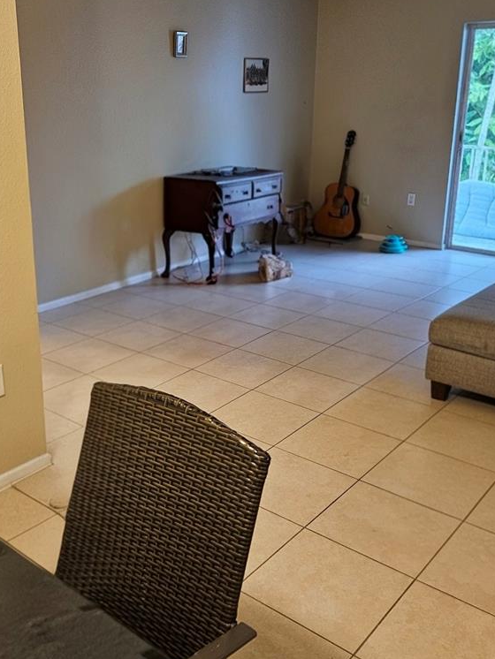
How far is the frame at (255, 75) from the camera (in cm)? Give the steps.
Opposite edges: (255, 57), (255, 93)
True span ≈ 31.7 cm
Apparent span = 93 - 57 = 36 px
Focal length ≈ 700 px
Depth = focal length * true span / apparent span = 700 * 31.7 / 36 = 616.4 cm
